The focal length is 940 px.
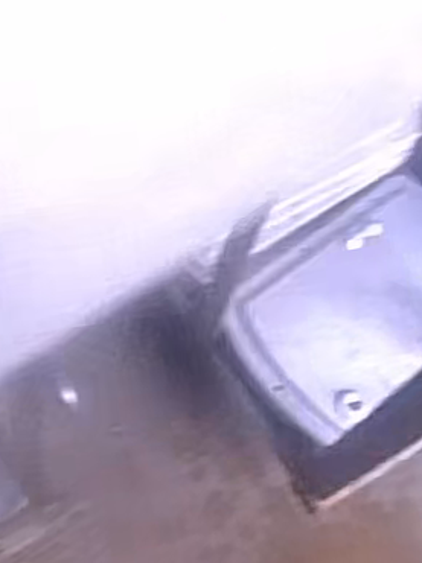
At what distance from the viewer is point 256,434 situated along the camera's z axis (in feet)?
4.372

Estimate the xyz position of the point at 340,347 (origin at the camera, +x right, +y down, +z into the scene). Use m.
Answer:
(0.165, 0.085, 1.237)

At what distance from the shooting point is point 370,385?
1.218 meters

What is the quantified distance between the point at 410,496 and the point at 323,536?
0.131 meters

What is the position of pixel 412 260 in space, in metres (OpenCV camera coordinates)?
(0.264, -0.028, 1.280)

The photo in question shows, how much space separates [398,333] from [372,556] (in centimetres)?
32.4

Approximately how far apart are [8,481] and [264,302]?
1.516ft

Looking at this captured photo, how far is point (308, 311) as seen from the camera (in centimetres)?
123.9

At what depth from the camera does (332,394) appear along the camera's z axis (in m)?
1.215

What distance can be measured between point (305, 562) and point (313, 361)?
1.011 ft

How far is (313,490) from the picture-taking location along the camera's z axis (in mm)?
1211

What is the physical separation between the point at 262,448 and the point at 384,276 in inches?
11.59

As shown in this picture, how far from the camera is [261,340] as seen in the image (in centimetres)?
121.9

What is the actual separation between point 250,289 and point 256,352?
80mm

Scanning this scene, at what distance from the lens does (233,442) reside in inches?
51.59

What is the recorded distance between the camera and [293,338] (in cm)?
122.5

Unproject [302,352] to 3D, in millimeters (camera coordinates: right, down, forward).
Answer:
(115, 90, 1224)

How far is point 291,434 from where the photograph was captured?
1.208 meters
